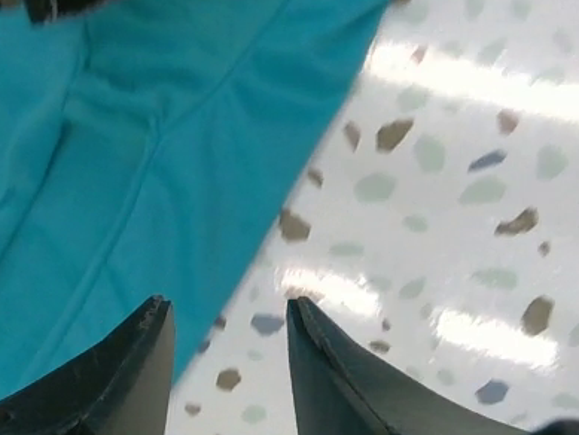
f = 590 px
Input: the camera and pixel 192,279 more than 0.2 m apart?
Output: yes
